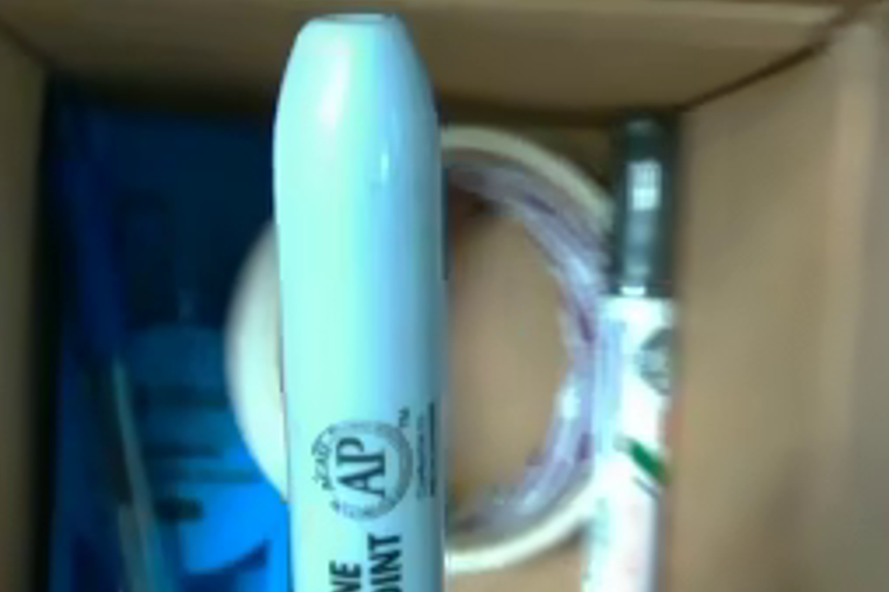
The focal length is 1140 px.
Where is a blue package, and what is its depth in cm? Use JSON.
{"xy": [176, 190], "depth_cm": 24.3}
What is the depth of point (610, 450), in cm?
23.5
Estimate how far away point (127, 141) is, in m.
0.24
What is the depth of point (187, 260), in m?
0.24
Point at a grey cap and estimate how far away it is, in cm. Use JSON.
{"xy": [645, 222], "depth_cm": 23.4}
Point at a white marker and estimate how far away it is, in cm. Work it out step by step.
Location: (358, 124)
Endpoints: (292, 497), (442, 497)
Apparent size = 442 - 292 = 150 px
Actual size ≈ 1.1 cm
Distance from the camera = focal length × actual size / apparent size = 1140 × 1.1 / 150 = 8.4 cm
